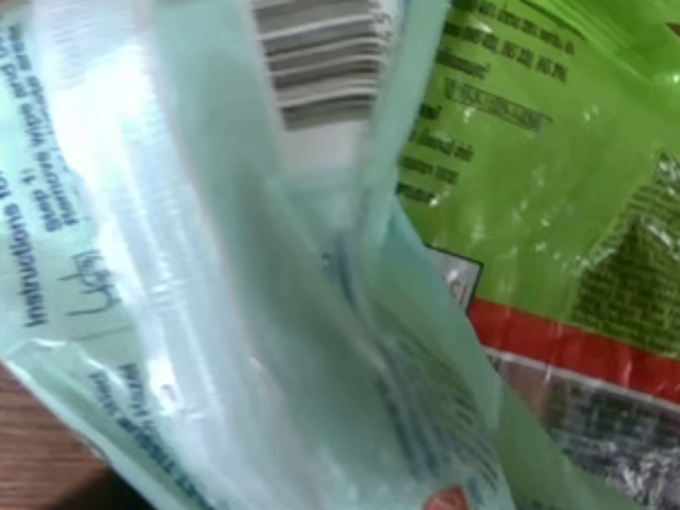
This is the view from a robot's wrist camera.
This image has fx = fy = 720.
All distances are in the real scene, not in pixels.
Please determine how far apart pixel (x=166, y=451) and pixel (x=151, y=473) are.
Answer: 0.3cm
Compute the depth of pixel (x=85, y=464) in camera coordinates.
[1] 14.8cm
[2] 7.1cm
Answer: [1] 14.8cm
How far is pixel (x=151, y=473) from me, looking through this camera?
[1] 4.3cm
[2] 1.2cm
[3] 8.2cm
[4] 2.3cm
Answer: [3] 8.2cm
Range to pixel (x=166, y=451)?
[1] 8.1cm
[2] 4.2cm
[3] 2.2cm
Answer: [1] 8.1cm
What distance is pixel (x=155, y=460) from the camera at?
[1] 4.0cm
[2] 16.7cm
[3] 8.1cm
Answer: [3] 8.1cm
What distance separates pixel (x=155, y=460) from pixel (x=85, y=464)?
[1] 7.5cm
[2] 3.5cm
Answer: [1] 7.5cm
